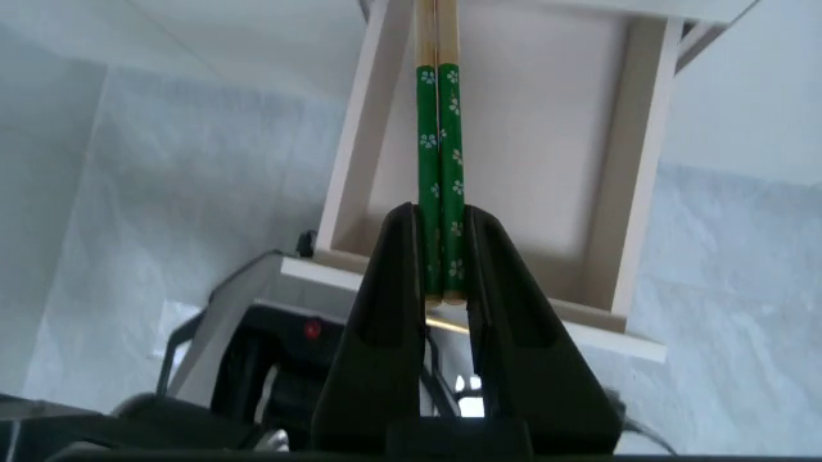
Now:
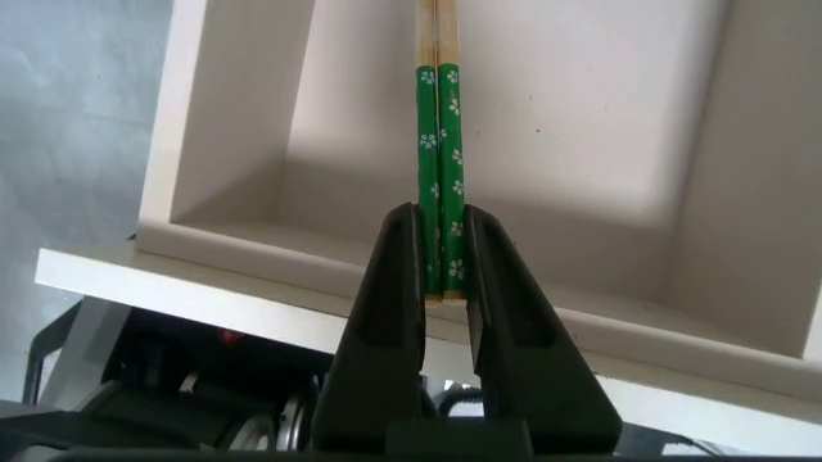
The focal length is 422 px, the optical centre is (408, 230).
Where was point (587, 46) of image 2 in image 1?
[538, 163]
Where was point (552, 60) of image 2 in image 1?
[520, 170]
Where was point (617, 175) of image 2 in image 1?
[557, 234]
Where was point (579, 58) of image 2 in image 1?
[534, 169]
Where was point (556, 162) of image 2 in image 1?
[523, 226]
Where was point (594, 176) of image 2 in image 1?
[544, 234]
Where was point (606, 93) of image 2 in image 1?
[550, 188]
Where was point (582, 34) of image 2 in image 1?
[535, 157]
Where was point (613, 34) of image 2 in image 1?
[552, 157]
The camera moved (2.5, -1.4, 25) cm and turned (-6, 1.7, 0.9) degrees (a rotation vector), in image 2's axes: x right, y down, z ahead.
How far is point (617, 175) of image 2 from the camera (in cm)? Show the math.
In image 1: (557, 234)
Lens distortion: small
Without the rotation = (557, 234) rotated by (6, -1.7, -0.9) degrees = (543, 188)
Disparity in x = 543 − 617 = -74 px
Pixels from centre = 543 − 408 = 135 px
Depth = (focal length × move right − pixels from centre × move ahead) ÷ disparity = (422 × 2.5 − 135 × 25) ÷ (-74) = (1055 − 3375) ÷ (-74) = -2320 ÷ (-74) = 31.4 cm
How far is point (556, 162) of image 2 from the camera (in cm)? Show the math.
In image 1: (523, 226)
Lens distortion: small
Without the rotation = (523, 226) rotated by (6, -1.7, -0.9) degrees = (510, 180)
Disparity in x = 510 − 556 = -46 px
Pixels from centre = 510 − 408 = 102 px
Depth = (focal length × move right − pixels from centre × move ahead) ÷ disparity = (422 × 2.5 − 102 × 25) ÷ (-46) = (1055 − 2550) ÷ (-46) = -1495 ÷ (-46) = 32.5 cm
